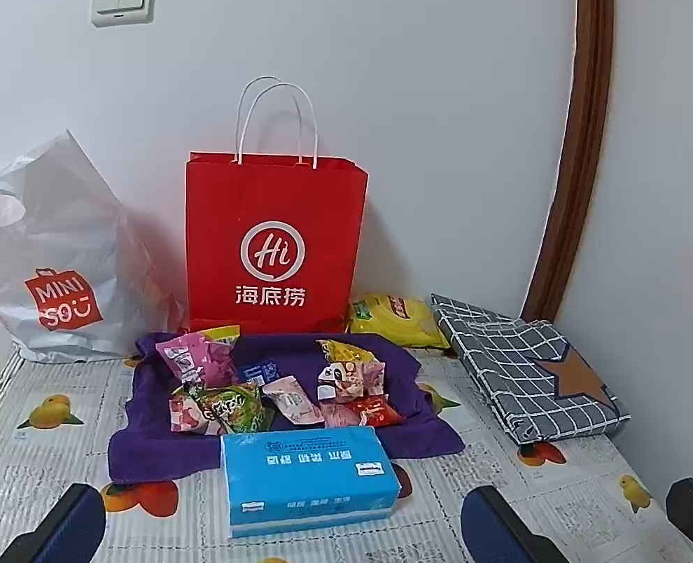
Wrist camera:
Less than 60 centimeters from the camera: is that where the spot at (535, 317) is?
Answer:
no
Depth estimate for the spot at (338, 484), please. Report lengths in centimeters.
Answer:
around 34.0 centimeters
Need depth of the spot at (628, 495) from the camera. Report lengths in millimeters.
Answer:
around 435 millimeters
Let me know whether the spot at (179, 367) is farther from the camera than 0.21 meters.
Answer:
yes
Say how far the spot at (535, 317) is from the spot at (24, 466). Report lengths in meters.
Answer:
around 0.926 meters
